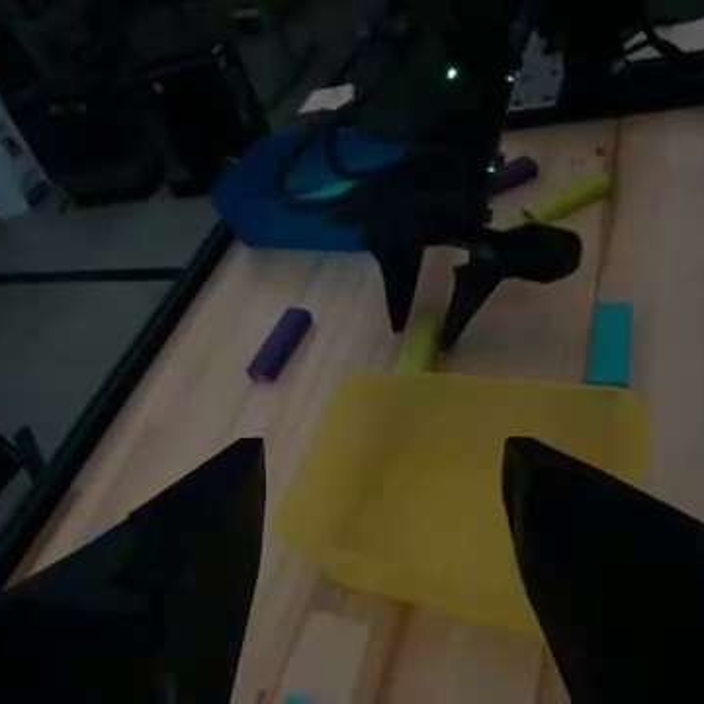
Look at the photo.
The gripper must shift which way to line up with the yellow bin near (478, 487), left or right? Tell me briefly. Right, no doubt.
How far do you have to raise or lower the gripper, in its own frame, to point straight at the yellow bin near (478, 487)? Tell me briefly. Shift 157 mm down.
